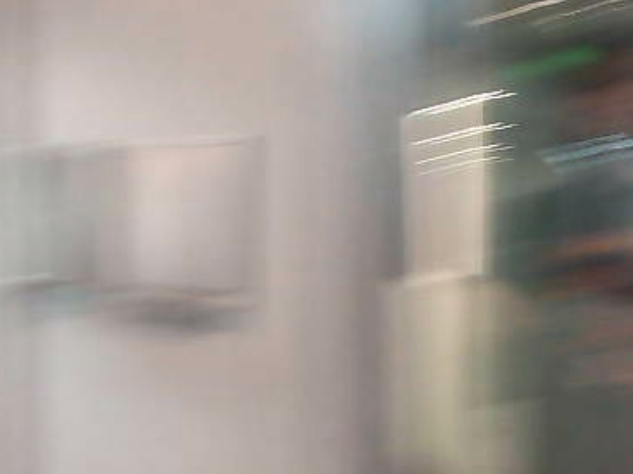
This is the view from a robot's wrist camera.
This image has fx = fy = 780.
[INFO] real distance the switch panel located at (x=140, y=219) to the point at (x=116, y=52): 10.0 cm
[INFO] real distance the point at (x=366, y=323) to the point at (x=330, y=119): 9.8 cm
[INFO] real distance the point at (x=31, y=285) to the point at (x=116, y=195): 10.3 cm
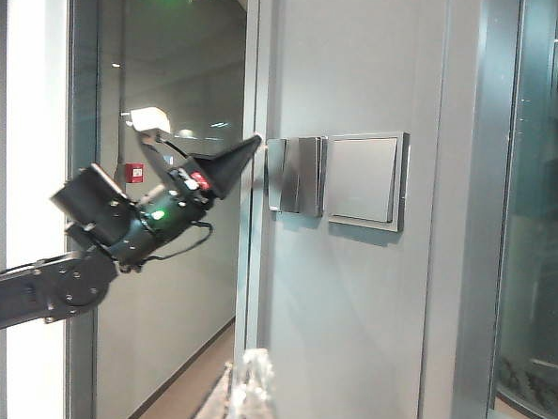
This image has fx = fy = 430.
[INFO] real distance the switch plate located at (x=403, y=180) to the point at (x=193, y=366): 265.5 cm
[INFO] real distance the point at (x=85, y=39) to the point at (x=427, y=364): 146.5 cm
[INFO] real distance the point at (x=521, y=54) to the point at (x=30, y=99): 161.2 cm
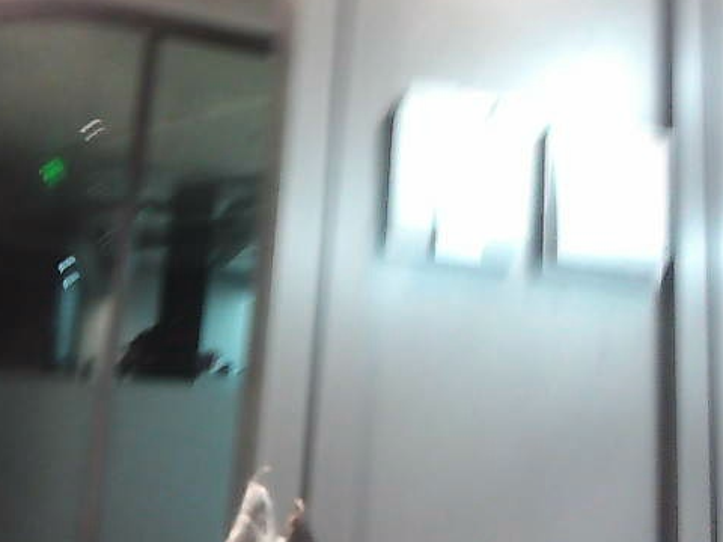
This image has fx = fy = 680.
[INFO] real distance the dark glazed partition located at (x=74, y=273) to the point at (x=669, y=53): 256.3 cm
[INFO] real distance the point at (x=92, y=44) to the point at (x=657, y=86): 234.1 cm
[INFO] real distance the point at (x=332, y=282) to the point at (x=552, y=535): 19.4 cm
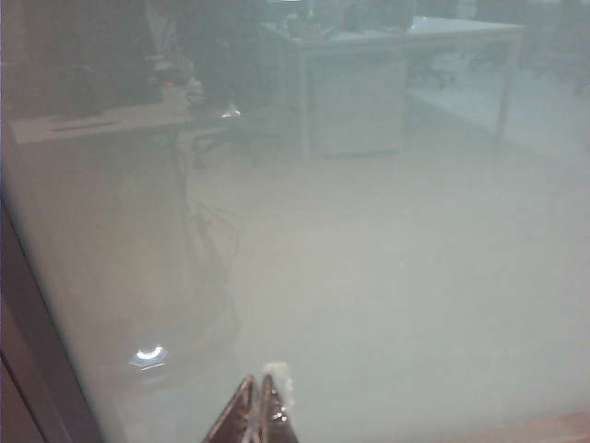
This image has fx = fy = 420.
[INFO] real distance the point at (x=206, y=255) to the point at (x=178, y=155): 8.6 cm
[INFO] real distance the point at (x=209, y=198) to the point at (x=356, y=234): 12.4 cm
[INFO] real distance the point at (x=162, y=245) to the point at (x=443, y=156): 23.3 cm
